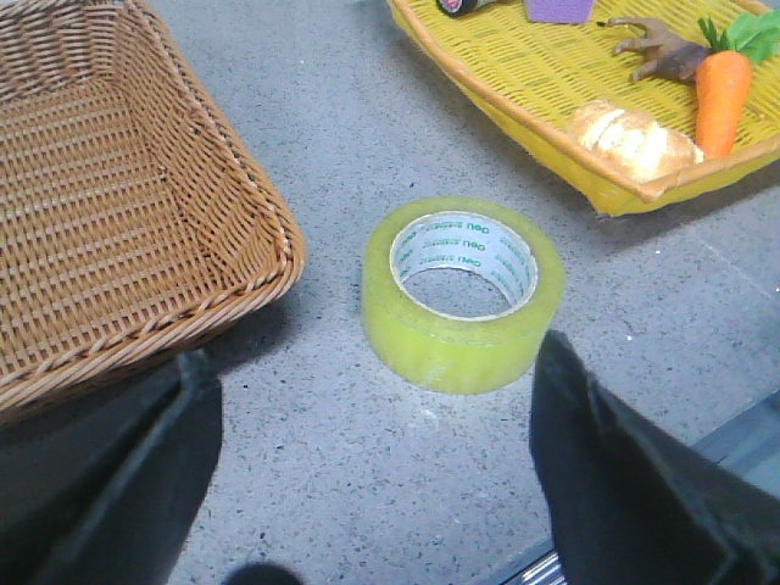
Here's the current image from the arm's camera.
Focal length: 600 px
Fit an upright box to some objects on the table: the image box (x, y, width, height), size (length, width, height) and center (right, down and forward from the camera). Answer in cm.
- green tape roll: [362, 196, 204, 198]; [10.7, 10.4, 4.7]; [3.9, 0.1, 34.3] cm

